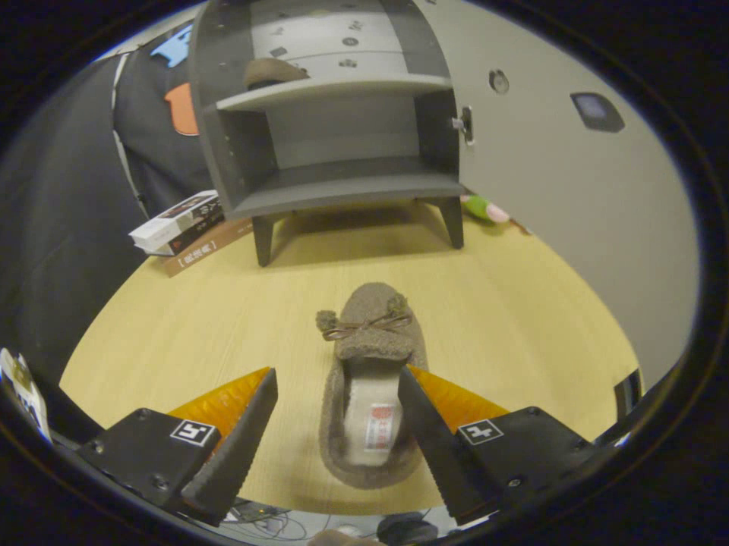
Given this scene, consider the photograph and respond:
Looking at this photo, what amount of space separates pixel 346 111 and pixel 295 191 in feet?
1.013

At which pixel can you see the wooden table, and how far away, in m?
(206, 318), 0.291 m

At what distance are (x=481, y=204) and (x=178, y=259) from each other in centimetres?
64.4

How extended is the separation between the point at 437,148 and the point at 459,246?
226mm

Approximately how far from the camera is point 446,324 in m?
0.264

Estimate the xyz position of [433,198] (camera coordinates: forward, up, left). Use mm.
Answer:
(364, 136, -112)

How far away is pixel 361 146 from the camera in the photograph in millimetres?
510

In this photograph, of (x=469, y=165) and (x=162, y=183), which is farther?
(x=162, y=183)

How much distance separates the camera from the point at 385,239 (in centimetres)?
44.7

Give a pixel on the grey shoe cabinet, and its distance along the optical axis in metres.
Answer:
(335, 114), 0.444 metres

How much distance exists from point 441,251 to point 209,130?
41.8cm

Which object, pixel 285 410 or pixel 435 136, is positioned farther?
pixel 435 136

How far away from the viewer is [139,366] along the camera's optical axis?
0.199 meters

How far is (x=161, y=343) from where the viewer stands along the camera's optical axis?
0.242m

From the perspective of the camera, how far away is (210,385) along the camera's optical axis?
0.644ft

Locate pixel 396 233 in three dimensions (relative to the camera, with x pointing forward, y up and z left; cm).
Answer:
(46.3, 8.6, -6.3)

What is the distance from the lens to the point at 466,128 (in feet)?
0.799

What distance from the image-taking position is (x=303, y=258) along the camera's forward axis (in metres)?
0.412

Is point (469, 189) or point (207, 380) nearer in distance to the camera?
point (207, 380)

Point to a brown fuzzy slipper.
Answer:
(373, 356)
